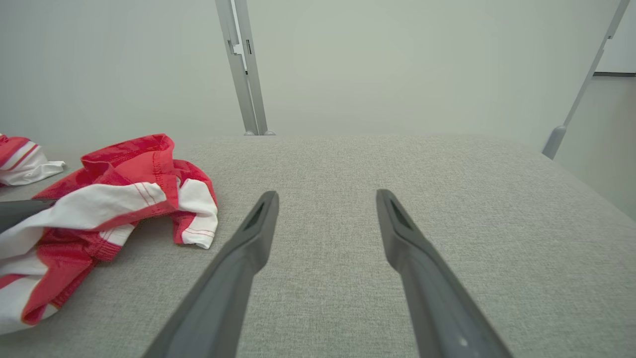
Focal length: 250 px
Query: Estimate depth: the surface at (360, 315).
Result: The surface at (360, 315) sits about 179 millimetres away.
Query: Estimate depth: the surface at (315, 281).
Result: The surface at (315, 281) sits about 200 millimetres away.
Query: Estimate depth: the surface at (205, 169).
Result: The surface at (205, 169) sits about 346 millimetres away.
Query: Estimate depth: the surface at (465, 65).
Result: The surface at (465, 65) sits about 672 millimetres away.
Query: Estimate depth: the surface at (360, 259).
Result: The surface at (360, 259) sits about 216 millimetres away.
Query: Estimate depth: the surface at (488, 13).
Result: The surface at (488, 13) sits about 602 millimetres away.
